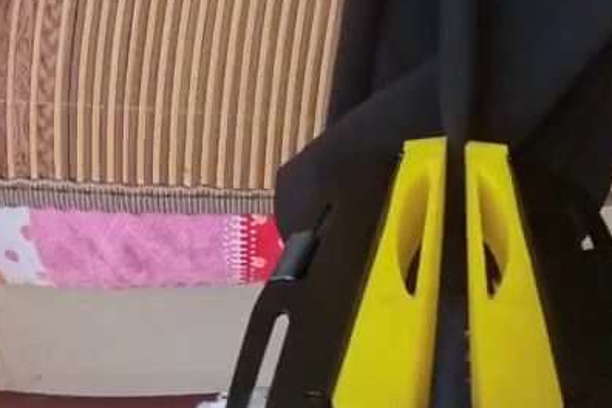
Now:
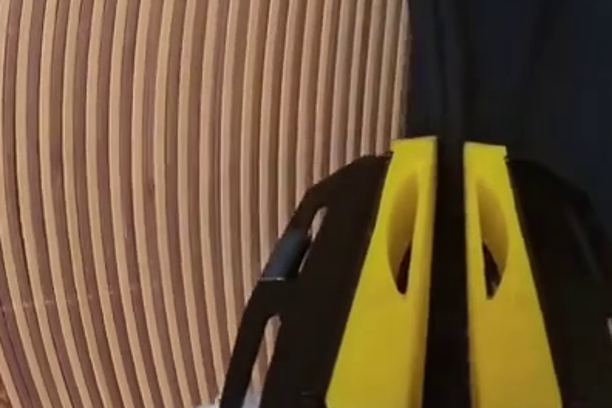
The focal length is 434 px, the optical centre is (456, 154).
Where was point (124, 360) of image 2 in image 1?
out of view
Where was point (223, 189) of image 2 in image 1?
out of view
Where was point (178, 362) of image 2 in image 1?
out of view
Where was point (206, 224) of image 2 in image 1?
out of view
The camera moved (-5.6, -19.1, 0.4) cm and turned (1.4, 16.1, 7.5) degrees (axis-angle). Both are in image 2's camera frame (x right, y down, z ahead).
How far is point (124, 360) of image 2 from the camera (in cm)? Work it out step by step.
Same point in image 1: out of view, so can't triangulate
Depth by eye ≈ 11.7 cm
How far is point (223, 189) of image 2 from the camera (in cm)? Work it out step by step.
Same point in image 1: out of view, so can't triangulate
Depth by eye ≈ 14.1 cm
